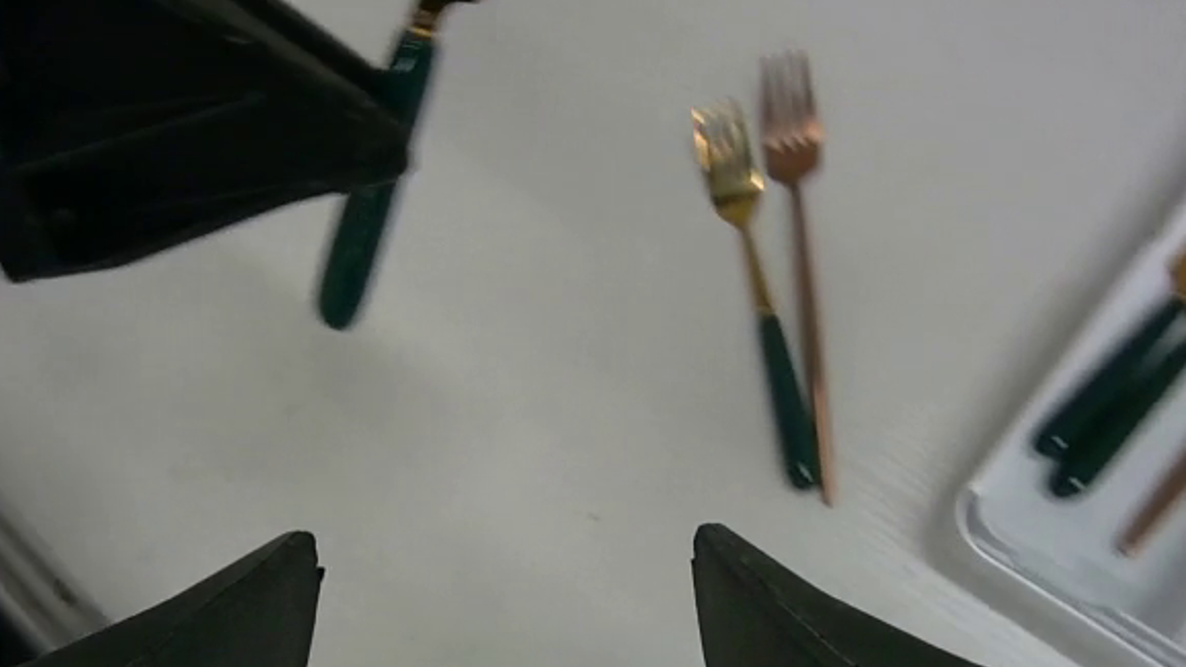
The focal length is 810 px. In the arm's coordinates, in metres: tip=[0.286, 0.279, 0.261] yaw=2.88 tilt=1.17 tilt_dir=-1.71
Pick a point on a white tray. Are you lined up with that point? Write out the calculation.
White tray: at (1047, 542)
Going straight down, the gripper lands at: (674, 619)
Offset right in the image ≈ 0.153 m
Offset up in the image ≈ 0.025 m
Image right, in the arm's axes = (cos(yaw), sin(yaw)) = (cos(2.88), sin(2.88)) = (-0.966, 0.259)
Image up, in the arm's axes = (-sin(yaw), cos(yaw)) = (-0.259, -0.966)
Move = offset right · image right + offset up · image up = 0.153 · (-0.966, 0.259) + 0.025 · (-0.259, -0.966) = (-0.154, 0.015) m
Goal = tip + move = (0.286, 0.279) + (-0.154, 0.015) = (0.132, 0.294) m
Length of the move = √((-0.154)² + 0.015²) = 0.155 m
Lined up (within 0.02 m)? 0.155 ≥ 0.02, so no
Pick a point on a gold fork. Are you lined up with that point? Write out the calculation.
Gold fork: at (737, 183)
Going straight down, the gripper lands at: (674, 619)
Offset right in the image ≈ 0.045 m
Offset up in the image ≈ 0.208 m
Image right, in the arm's axes = (cos(yaw), sin(yaw)) = (cos(2.88), sin(2.88)) = (-0.966, 0.259)
Image up, in the arm's axes = (-sin(yaw), cos(yaw)) = (-0.259, -0.966)
Move = offset right · image right + offset up · image up = 0.045 · (-0.966, 0.259) + 0.208 · (-0.259, -0.966) = (-0.097, -0.189) m
Goal = tip + move = (0.286, 0.279) + (-0.097, -0.189) = (0.189, 0.090) m
Length of the move = √((-0.097)² + (-0.189)²) = 0.212 m
Lined up (within 0.02 m)? 0.212 ≥ 0.02, so no
